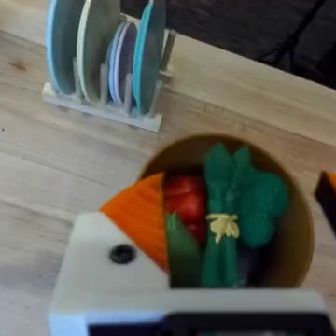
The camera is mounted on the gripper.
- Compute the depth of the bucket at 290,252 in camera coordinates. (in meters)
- 0.266 m.
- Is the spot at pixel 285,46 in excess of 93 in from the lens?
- No.
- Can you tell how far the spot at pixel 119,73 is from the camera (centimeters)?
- 31.3 cm.
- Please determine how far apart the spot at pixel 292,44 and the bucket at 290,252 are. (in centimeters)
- 138.0 cm.
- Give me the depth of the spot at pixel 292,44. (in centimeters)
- 144.1 cm.
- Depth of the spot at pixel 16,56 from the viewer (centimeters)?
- 37.6 cm.
